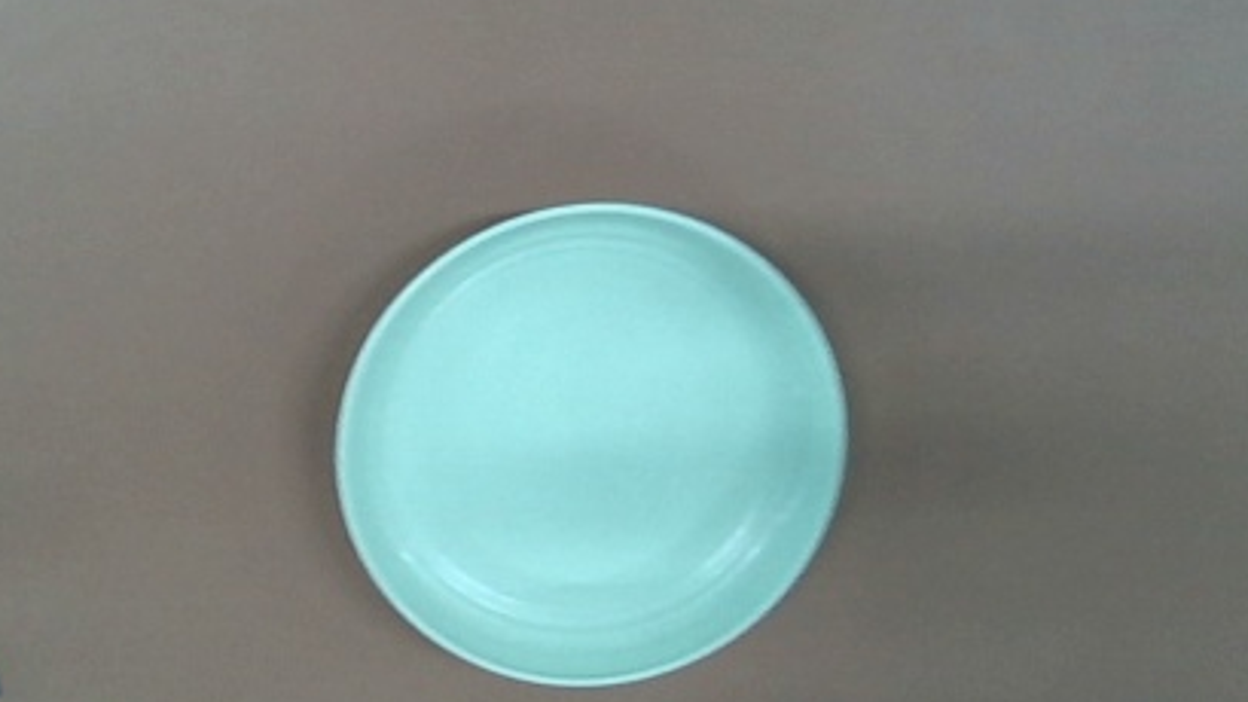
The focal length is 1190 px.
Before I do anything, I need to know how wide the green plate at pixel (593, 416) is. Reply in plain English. I'd put it at 0.200 m.
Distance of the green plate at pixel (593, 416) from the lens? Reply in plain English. The depth is 0.478 m.
